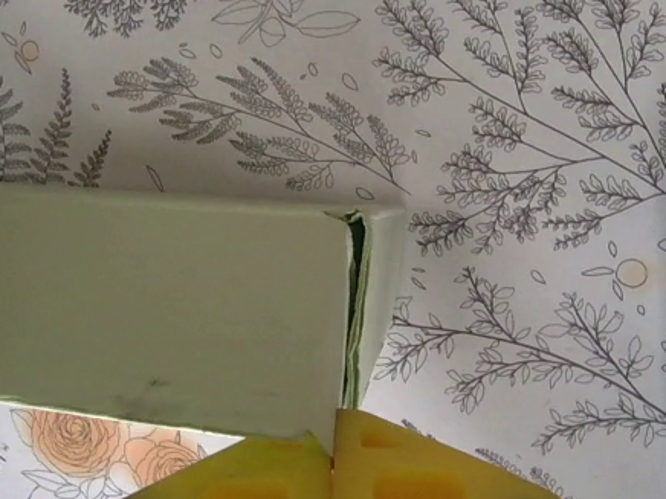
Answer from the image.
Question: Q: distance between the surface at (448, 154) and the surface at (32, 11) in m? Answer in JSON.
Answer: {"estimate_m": 0.158}

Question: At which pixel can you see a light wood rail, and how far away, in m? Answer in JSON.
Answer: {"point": null, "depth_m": null}

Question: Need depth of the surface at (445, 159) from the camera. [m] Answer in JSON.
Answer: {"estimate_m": 0.191}

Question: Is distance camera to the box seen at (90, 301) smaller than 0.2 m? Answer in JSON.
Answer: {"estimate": true}

